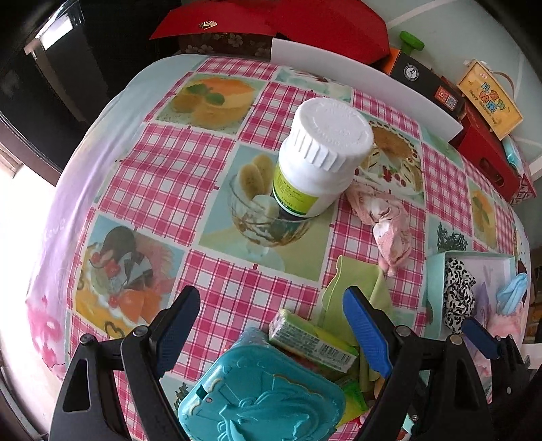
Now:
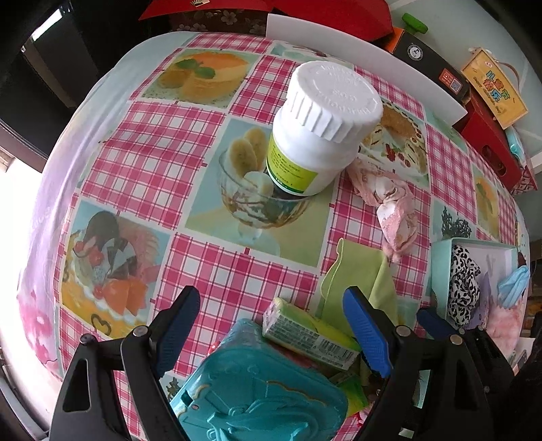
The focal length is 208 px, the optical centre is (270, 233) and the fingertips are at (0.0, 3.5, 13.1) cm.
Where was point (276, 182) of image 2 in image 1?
[281, 205]
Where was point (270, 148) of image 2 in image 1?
[276, 175]
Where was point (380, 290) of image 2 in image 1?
[377, 301]
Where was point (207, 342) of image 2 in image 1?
[217, 349]
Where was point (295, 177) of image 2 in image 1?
[298, 201]
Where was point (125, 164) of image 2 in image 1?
[142, 183]
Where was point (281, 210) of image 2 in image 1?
[286, 230]
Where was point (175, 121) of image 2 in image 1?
[189, 146]
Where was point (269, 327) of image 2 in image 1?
[275, 332]
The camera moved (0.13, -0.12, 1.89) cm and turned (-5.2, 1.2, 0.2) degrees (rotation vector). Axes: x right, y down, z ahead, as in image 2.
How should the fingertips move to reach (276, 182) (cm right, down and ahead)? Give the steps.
Match in image 1: (281, 205)
Lens distortion: small
Without the rotation = (281, 205) rotated by (5.2, -1.2, -0.2) degrees = (277, 185)
Shift in y = 185 - 182 = 3 px, too small to triangulate
Depth ≈ 16.2 cm
Right of the camera = (x - centre x) × depth / focal length = (276 - 270) × 16.2 / 208 = 0.5 cm
Down from the camera = (y - centre y) × depth / focal length = (182 - 233) × 16.2 / 208 = -4.0 cm
Offset = (right, down, depth) - fingertips = (0.5, -4.0, 16.2) - (0.0, 3.5, 13.1) = (0.5, -7.5, 3.1) cm
Between the fingers? no
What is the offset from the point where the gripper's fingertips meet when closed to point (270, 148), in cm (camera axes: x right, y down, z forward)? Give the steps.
Match in image 1: (276, 175)
Lens distortion: small
Without the rotation = (276, 175) rotated by (5.2, -1.2, -0.2) degrees = (272, 154)
Shift in y = 154 - 148 = 6 px, too small to triangulate
Depth ≈ 14.2 cm
Right of the camera ≈ 0.1 cm
Down from the camera ≈ -6.1 cm
Offset = (right, down, depth) - fingertips = (0.1, -6.1, 14.2) - (0.0, 3.5, 13.1) = (0.1, -9.6, 1.1) cm
Between the fingers? no
